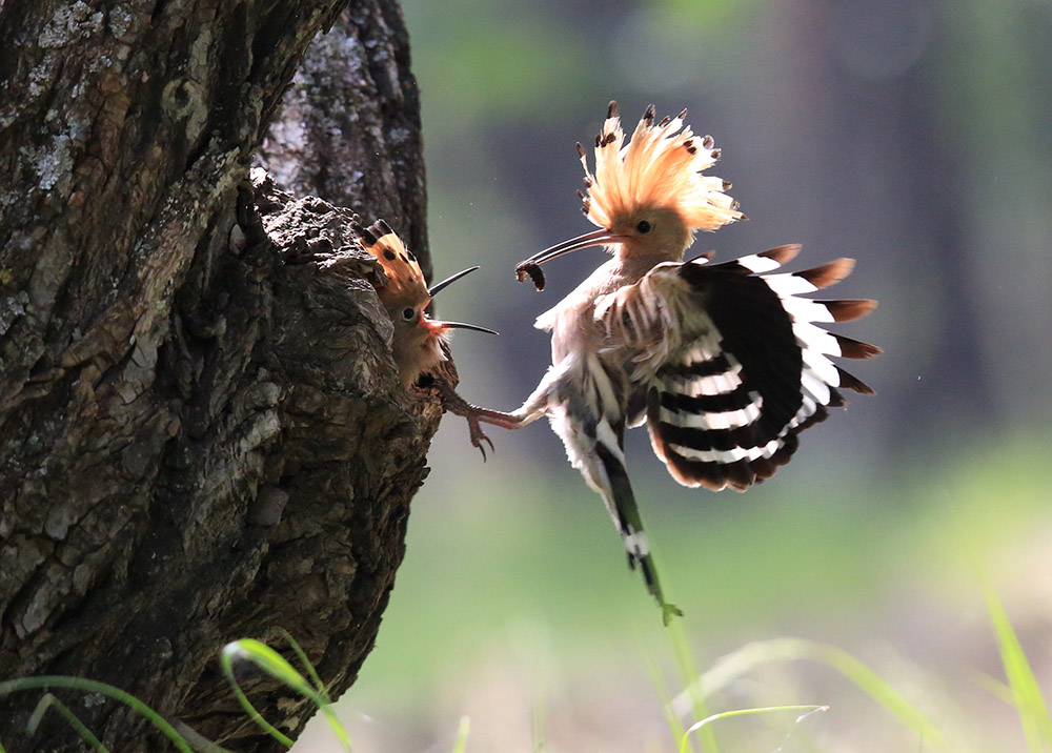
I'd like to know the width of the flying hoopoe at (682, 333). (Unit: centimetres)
~18.4 centimeters
